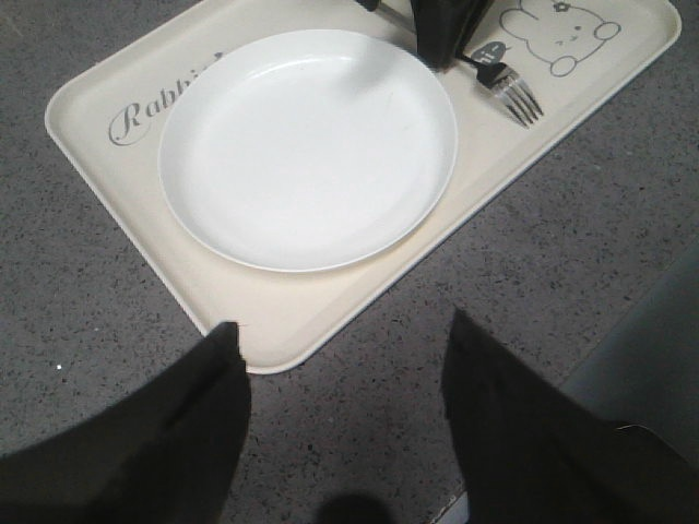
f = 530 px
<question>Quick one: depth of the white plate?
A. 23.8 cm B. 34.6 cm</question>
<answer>B</answer>
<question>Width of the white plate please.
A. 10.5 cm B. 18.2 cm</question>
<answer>B</answer>
